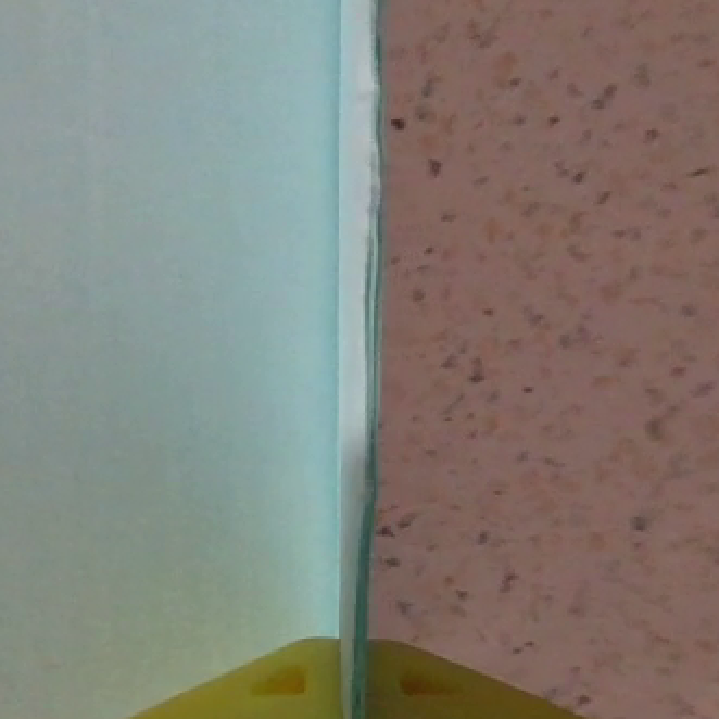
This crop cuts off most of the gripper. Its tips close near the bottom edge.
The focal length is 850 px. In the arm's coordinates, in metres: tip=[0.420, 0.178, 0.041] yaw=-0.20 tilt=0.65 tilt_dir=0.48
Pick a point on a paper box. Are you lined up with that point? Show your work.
Paper box: pixel (14, 111)
Spot straight below the gripper: (250, 609)
Offset right in the image ≈ -0.030 m
Offset up in the image ≈ 0.064 m
Image right, in the arm's axes = (cos(yaw), sin(yaw)) = (cos(-0.20), sin(-0.20)) = (0.980, -0.199)
Image up, in the arm's axes = (-sin(yaw), cos(yaw)) = (0.199, 0.980)
Move = offset right × image right + offset up × image up = -0.030 × (0.980, -0.199) + 0.064 × (0.199, 0.980) = (-0.017, 0.069) m
Target = tip + move = (0.420, 0.178) + (-0.017, 0.069) = (0.403, 0.247) m
Length of the move = √((-0.017)² + 0.069²) = 0.071 m
Lined up (within 0.02 m)? 0.071 ≥ 0.02, so no
